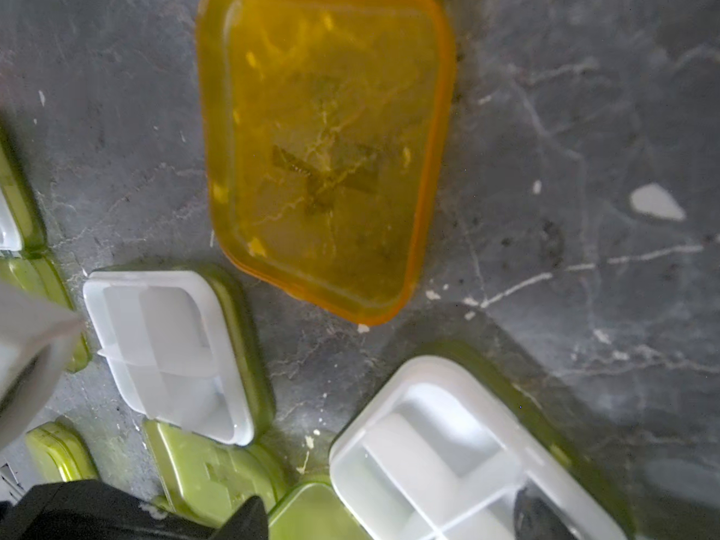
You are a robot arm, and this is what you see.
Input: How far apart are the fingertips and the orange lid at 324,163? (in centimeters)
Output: 8.9 centimeters
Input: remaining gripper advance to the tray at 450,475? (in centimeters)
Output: 1.1 centimeters
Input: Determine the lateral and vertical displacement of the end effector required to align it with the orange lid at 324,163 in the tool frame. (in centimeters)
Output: 2.1 centimeters to the left, 7.5 centimeters up
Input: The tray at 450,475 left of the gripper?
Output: no
